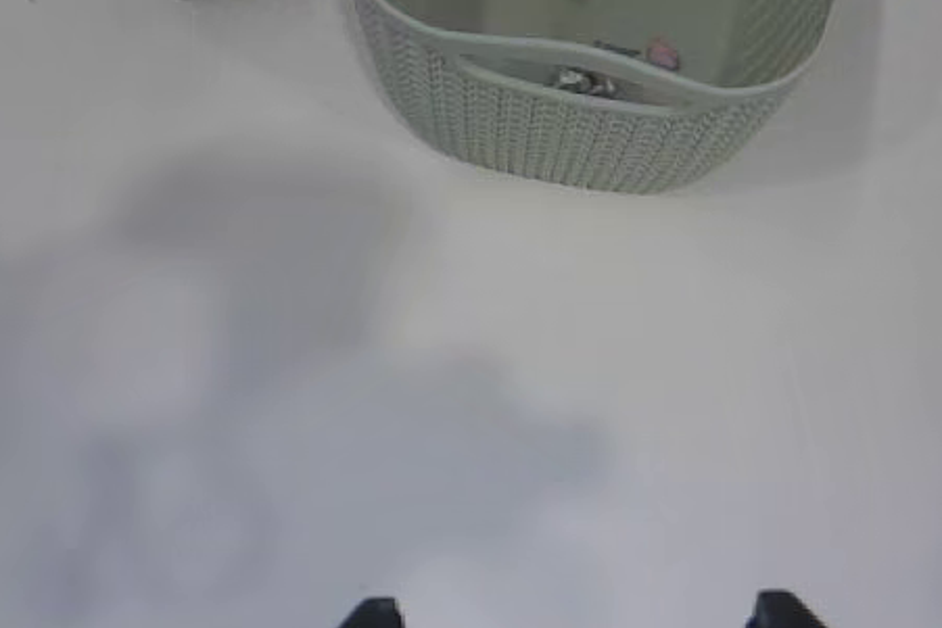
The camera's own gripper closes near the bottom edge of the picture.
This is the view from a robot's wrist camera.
gap fingertips the basket at (x=466, y=42) = 0.213 m
